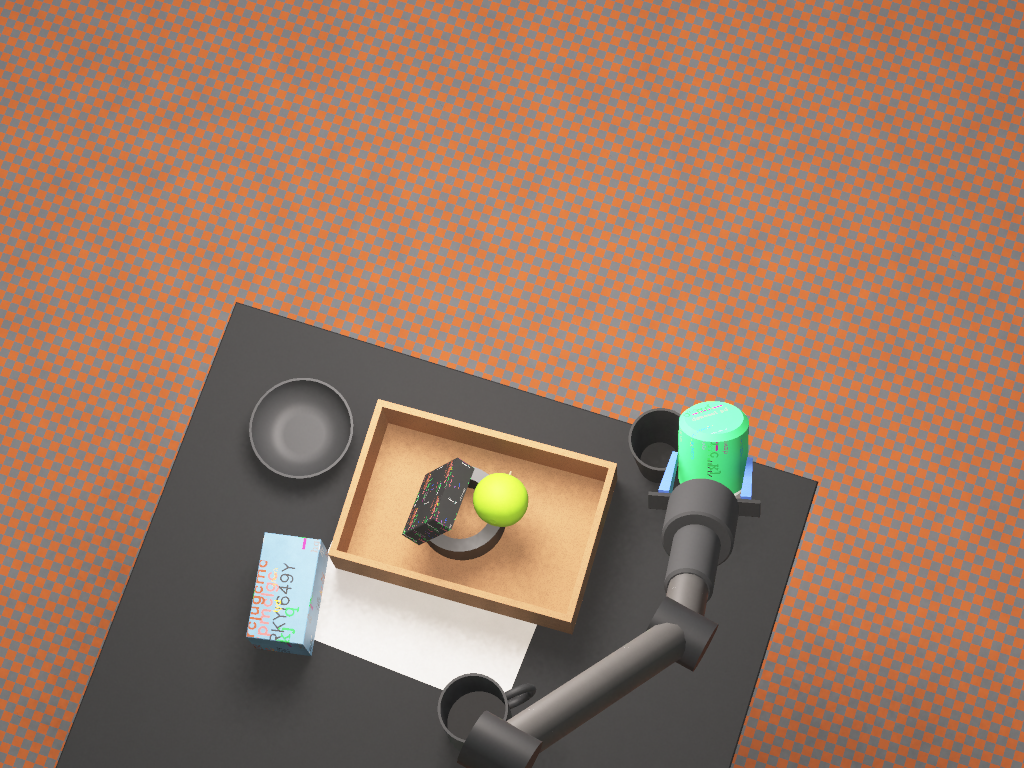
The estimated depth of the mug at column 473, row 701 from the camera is 9.1 feet.
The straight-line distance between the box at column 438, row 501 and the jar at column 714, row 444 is 1.3 feet.
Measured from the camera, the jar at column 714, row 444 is 8.1 feet away.
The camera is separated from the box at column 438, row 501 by 8.9 feet.
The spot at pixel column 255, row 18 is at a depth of 12.2 feet.
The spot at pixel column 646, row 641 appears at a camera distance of 7.2 feet.
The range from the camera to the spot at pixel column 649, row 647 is 7.2 feet.
